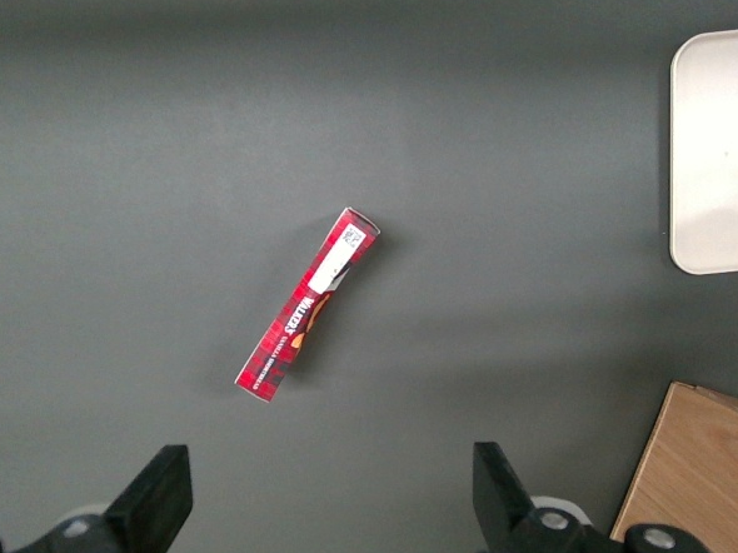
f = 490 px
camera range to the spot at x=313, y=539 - 24 inches
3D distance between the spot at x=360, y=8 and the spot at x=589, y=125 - 11 inches
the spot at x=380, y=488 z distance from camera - 23 inches
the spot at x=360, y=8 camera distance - 21 inches
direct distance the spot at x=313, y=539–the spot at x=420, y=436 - 8 inches
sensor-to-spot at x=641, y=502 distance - 23 inches
